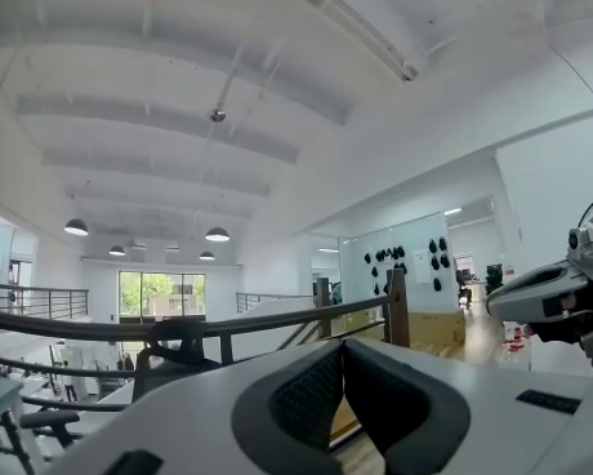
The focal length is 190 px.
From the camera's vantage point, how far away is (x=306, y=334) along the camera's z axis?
2.708 metres

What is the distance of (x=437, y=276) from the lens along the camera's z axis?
2943 mm

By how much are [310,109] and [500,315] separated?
9.678ft

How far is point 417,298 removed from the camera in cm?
323.4

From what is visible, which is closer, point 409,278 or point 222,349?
point 222,349

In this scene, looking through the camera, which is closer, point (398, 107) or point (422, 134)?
point (422, 134)

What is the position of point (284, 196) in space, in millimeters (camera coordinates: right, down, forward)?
(-268, -854, 4137)

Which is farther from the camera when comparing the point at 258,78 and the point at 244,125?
the point at 244,125

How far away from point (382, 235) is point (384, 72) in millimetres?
3207

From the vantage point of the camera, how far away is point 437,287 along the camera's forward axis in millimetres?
2917

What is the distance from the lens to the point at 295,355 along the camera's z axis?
83mm

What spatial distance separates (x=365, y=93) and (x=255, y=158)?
2.330 metres

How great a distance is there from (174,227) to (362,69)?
5927mm

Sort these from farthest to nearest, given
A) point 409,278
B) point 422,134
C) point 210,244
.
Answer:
1. point 210,244
2. point 409,278
3. point 422,134

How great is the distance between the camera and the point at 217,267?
232.46 inches

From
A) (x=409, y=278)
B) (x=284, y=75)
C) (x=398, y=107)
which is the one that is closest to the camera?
(x=398, y=107)

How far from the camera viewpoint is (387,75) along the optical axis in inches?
75.20

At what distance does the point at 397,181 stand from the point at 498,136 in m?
1.052

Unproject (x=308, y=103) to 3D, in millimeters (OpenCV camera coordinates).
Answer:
(98, -1824, 2410)

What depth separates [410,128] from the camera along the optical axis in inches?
67.81

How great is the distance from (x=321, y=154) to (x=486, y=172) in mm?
2877

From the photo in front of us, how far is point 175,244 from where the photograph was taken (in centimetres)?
553.5

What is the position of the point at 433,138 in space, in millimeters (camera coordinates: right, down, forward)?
(1277, -993, 1483)
